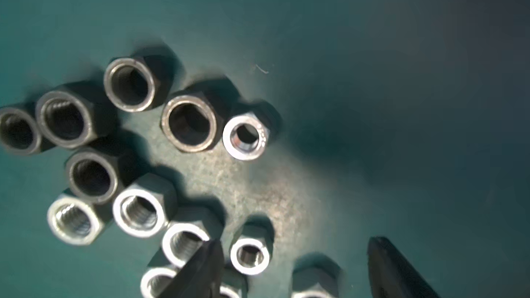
Q: To make more packing room between the gripper and the black nut at 17,131, which direction should the black nut at 17,131 be pushed, as seen from the camera, left or right?
A: left
Q: If this photo were flipped horizontally, which side would the black nut at 17,131 be on, left or right?
A: right
Q: Suppose a hand presses on the camera-view left side of the dark nut at 137,80 and shoves it sideways; will the dark nut at 137,80 go away from the gripper or toward the gripper?
A: toward the gripper
